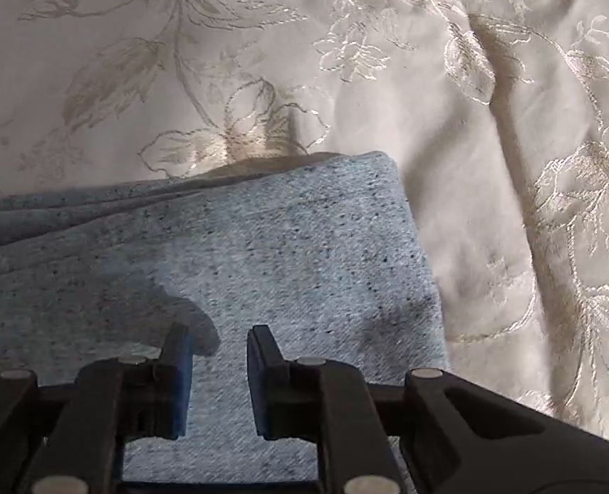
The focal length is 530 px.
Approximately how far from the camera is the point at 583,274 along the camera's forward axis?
0.198 meters

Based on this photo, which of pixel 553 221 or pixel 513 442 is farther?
pixel 553 221

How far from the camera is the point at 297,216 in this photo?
208 millimetres

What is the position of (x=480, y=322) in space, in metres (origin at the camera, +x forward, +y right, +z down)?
(0.194, 0.068, 0.029)

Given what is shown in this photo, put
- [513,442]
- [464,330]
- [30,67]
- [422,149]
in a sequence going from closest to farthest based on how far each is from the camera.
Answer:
[513,442] < [464,330] < [422,149] < [30,67]

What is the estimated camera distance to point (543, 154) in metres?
0.218

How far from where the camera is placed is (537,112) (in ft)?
0.741

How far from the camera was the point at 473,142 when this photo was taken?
0.222 meters

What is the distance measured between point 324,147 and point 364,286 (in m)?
0.063

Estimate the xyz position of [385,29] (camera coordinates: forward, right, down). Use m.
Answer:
(0.245, 0.043, -0.106)

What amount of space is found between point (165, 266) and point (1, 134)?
12.7 cm

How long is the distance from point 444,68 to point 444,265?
0.317 feet

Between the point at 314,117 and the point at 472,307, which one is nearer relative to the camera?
the point at 472,307

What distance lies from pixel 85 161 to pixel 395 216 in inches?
5.57

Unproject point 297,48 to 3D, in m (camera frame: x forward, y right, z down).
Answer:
(0.243, -0.002, -0.094)

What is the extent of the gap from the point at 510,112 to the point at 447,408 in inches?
7.20

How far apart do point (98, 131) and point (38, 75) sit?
0.063 metres

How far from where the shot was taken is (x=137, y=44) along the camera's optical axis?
0.829ft

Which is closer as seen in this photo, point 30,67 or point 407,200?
point 407,200

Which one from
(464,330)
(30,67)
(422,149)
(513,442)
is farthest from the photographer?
(30,67)

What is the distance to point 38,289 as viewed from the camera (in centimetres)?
20.4

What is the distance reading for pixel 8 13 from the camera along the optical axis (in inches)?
10.92

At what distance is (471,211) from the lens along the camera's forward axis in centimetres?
21.1
